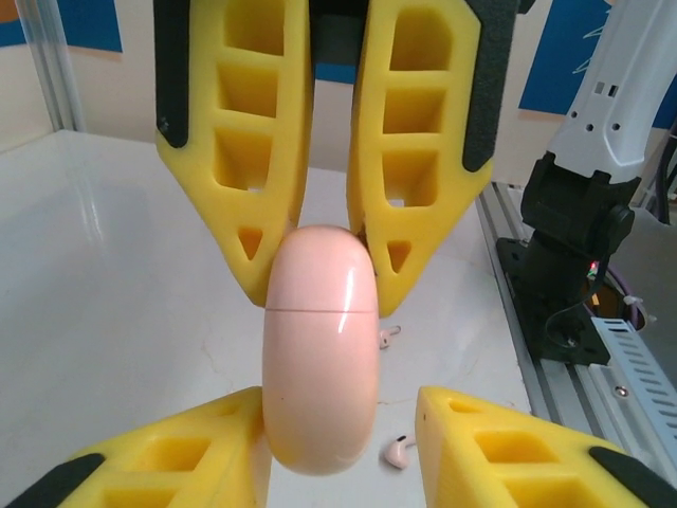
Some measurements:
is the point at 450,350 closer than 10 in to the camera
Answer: no
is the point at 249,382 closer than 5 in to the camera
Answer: no
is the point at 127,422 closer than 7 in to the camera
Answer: no
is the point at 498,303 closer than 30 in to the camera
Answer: yes
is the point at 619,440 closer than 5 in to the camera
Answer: no
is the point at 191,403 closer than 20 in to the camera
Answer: yes
